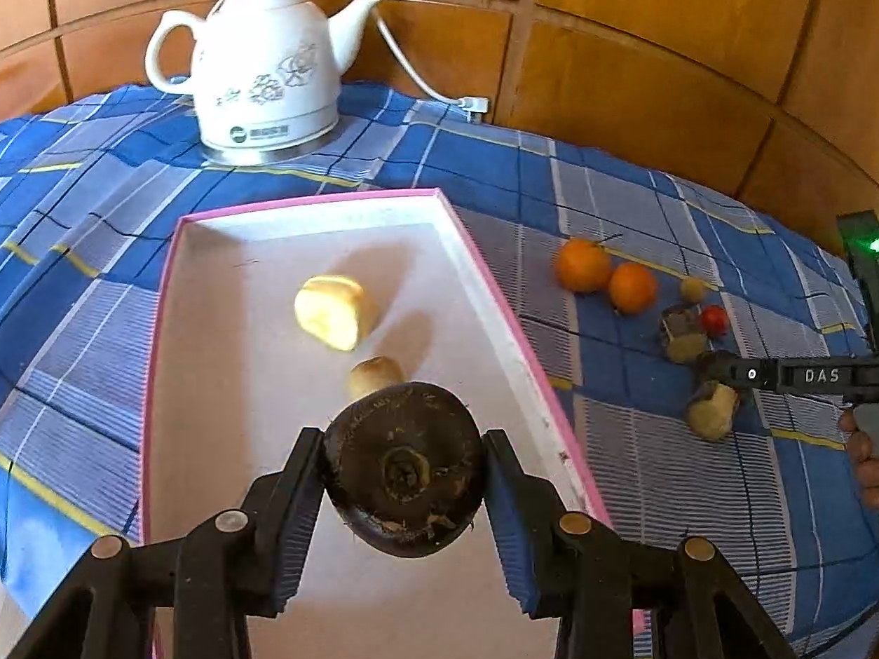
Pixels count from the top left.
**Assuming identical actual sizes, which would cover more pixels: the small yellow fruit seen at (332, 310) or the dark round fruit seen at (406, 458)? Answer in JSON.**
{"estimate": "the dark round fruit"}

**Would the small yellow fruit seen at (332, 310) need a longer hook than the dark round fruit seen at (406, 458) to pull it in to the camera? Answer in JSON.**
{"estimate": "yes"}

